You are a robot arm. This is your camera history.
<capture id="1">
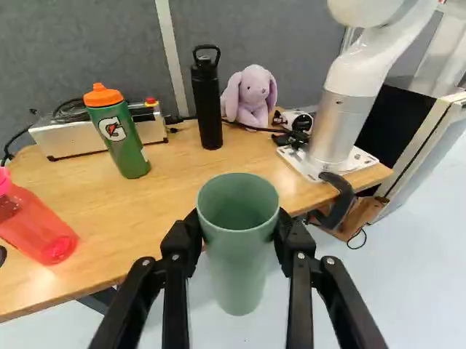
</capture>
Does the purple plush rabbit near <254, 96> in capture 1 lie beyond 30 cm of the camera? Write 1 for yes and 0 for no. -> 1
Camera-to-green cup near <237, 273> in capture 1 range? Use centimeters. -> approximately 16.0 cm
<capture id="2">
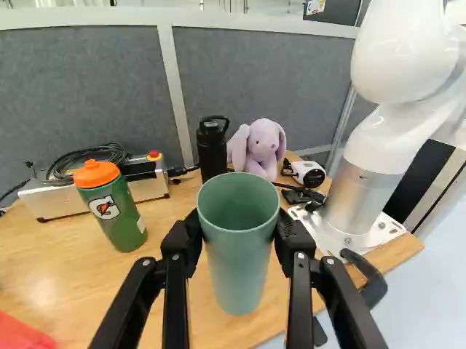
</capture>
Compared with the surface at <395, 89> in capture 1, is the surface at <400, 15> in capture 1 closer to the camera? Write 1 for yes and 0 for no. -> 1
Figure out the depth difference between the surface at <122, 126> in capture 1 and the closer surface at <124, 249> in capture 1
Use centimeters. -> approximately 6.1 cm
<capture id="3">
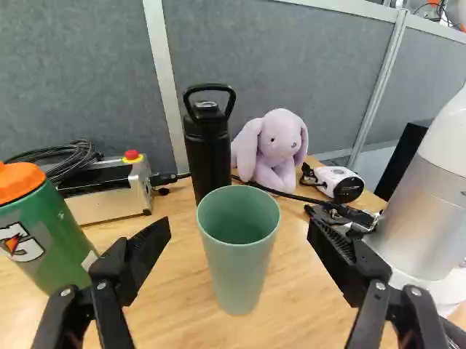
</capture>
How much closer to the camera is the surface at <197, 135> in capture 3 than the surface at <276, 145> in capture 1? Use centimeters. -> 35.2 cm
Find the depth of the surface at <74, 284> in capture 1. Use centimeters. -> approximately 26.6 cm
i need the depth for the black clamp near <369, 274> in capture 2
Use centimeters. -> approximately 33.5 cm
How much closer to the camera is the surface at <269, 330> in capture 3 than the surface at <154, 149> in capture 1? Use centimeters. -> 33.9 cm
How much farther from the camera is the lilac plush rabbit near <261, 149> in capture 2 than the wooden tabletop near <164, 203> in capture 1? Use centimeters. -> 16.5 cm
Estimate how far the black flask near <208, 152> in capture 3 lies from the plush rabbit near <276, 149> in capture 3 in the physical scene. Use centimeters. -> approximately 20.8 cm
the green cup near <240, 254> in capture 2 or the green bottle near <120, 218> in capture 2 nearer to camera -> the green cup
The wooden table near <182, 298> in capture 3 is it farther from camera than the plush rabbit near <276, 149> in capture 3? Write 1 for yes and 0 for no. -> 0
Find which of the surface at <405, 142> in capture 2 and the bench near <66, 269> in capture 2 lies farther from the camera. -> the bench near <66, 269> in capture 2
